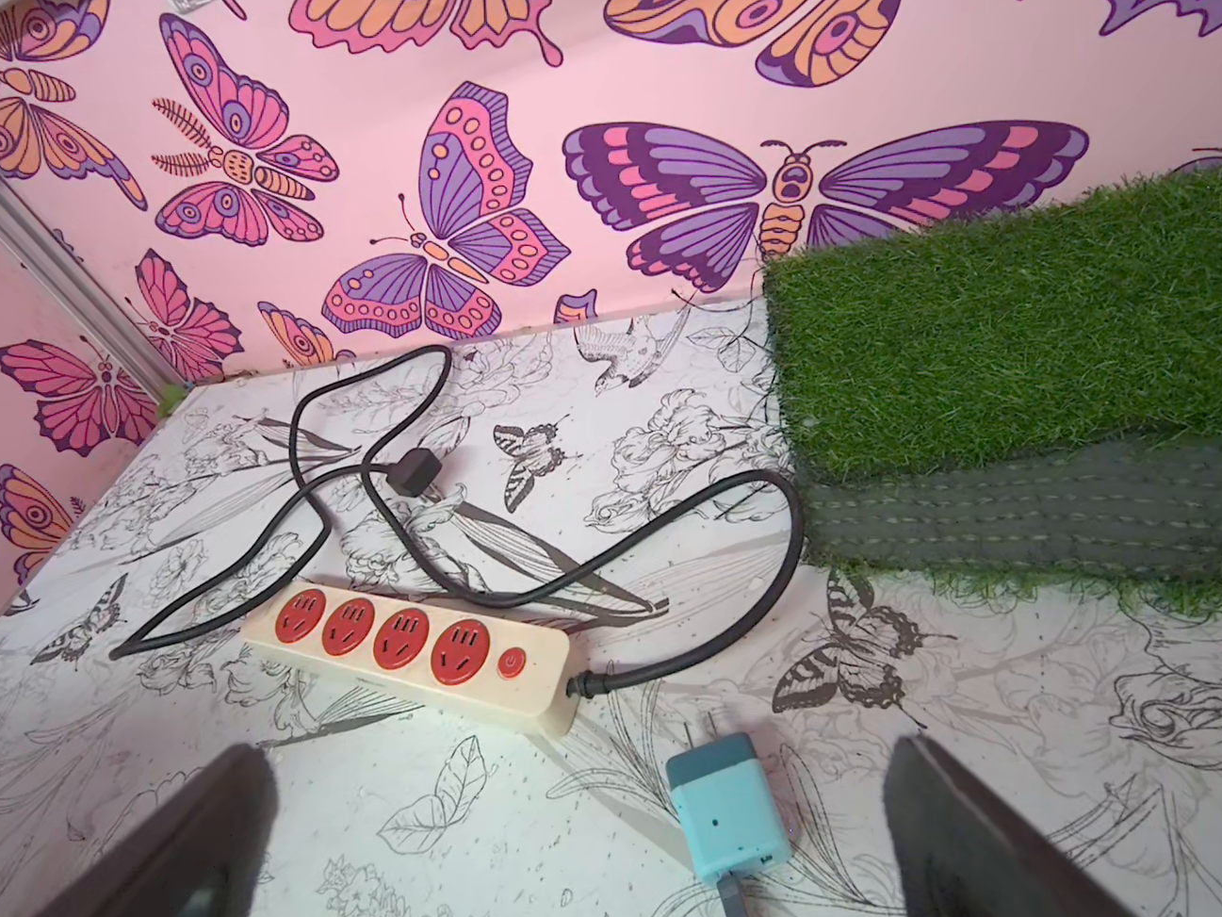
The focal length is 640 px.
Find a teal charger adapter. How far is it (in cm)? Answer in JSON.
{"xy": [720, 792], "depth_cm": 27.5}
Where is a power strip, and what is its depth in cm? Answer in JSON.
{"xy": [463, 662], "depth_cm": 35.8}
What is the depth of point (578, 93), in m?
0.507
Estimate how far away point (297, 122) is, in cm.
57.9
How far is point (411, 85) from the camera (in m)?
0.533
